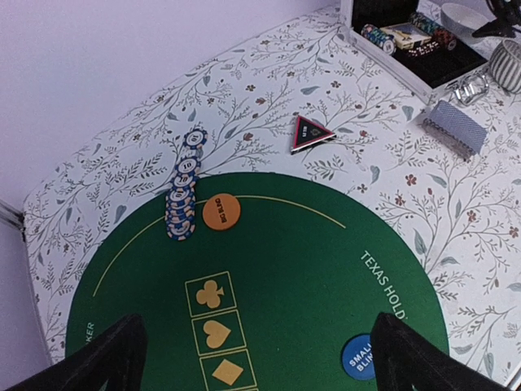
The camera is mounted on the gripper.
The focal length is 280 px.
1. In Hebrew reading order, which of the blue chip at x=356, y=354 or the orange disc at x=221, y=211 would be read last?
the orange disc
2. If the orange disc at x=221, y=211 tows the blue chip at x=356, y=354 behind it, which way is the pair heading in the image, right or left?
left
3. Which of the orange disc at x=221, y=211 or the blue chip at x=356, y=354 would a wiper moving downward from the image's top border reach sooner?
the orange disc
